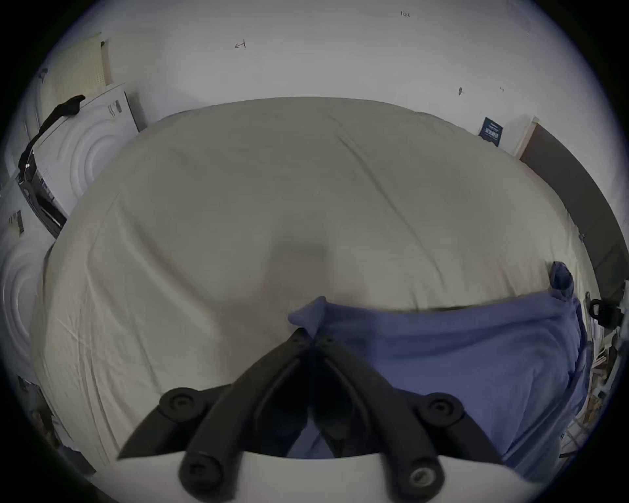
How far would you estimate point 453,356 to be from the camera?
104 millimetres

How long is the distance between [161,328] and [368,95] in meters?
0.93

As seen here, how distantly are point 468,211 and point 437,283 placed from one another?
0.14 metres

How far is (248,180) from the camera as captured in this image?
19.6cm

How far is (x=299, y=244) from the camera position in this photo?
0.492ft

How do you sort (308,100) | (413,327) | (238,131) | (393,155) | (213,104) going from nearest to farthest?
(413,327) → (393,155) → (238,131) → (308,100) → (213,104)

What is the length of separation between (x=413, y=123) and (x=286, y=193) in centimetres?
47.7

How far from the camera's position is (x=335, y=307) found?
120 mm

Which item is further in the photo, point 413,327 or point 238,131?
point 238,131

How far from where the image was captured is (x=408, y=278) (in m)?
0.14

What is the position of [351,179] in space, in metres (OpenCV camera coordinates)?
(0.042, -0.085, 0.202)

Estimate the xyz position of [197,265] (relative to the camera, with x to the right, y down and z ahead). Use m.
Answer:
(-0.099, 0.011, 0.136)

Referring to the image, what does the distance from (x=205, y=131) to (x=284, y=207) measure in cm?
34.5

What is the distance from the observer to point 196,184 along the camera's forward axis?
19.6cm

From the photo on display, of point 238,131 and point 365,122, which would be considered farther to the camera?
point 365,122

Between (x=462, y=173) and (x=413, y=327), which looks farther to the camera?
(x=462, y=173)

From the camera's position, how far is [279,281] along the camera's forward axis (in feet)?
0.43

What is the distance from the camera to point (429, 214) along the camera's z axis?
17.8cm

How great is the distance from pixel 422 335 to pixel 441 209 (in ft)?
0.50

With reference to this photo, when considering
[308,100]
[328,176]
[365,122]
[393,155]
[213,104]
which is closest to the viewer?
[328,176]

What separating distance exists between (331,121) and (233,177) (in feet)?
0.83

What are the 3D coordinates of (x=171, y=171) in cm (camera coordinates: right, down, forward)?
(-23.0, -13.1, 22.1)

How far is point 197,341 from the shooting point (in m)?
0.10
